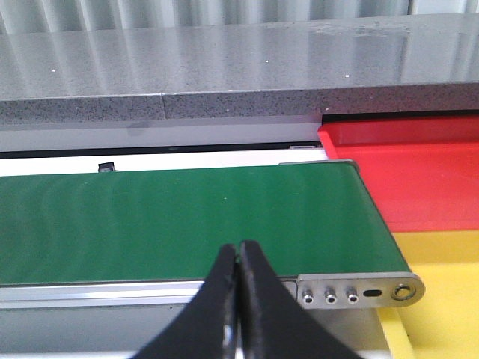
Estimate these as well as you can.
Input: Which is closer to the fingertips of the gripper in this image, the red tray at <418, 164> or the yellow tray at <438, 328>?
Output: the yellow tray
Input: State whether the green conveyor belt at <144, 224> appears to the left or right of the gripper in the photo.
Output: left
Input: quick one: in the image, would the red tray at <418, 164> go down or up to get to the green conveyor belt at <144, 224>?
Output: down
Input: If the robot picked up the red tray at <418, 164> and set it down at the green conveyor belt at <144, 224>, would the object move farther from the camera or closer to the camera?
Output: closer
